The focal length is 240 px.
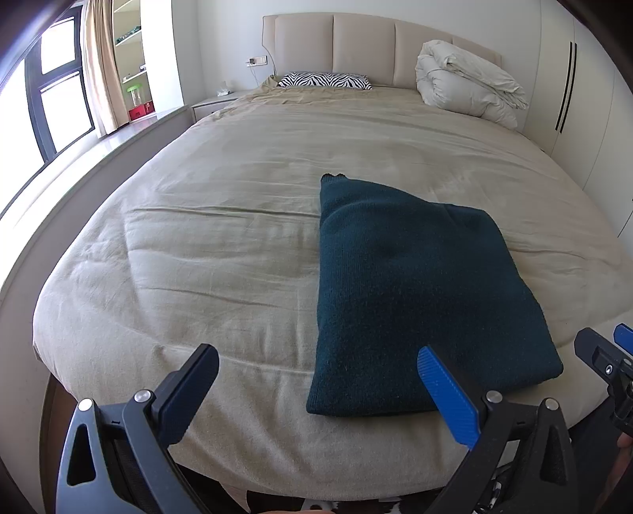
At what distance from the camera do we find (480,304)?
18.3 cm

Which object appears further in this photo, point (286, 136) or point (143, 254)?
point (286, 136)

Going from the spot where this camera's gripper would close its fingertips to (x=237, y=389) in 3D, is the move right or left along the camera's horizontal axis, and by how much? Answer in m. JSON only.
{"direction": "left", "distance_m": 0.065}

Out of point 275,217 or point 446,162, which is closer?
point 275,217

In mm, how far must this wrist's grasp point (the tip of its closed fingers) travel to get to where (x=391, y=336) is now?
70

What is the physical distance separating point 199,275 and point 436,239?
262 millimetres

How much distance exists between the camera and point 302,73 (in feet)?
4.27

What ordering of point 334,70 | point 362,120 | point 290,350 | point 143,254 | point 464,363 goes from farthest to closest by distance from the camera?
1. point 334,70
2. point 362,120
3. point 143,254
4. point 290,350
5. point 464,363

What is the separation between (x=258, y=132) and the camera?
0.55m

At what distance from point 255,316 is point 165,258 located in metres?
0.16

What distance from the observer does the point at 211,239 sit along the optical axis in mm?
286

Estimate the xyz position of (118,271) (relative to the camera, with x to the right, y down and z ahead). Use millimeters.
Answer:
(-277, -2, 254)

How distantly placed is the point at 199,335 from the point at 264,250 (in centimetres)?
11.9

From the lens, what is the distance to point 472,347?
0.528 feet

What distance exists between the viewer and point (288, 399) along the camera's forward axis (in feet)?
0.57

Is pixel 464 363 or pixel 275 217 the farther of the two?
pixel 275 217

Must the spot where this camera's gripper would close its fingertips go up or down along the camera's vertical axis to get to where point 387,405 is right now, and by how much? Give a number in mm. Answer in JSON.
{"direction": "down", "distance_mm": 57}

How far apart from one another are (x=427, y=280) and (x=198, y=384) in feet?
0.62

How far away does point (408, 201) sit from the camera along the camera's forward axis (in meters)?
0.27

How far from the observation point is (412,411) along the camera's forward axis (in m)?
0.16

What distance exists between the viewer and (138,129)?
108.7cm

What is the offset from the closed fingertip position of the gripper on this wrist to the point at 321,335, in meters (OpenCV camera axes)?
(0.003, 0.014, 0.052)

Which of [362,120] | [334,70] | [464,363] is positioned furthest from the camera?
[334,70]

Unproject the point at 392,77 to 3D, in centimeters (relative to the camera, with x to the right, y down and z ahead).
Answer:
(56.6, -147.8, 132.4)

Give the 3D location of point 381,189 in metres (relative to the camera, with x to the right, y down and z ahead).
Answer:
(0.081, -0.105, 0.286)

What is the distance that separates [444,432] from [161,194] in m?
0.53

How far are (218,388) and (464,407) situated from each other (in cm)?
18.2
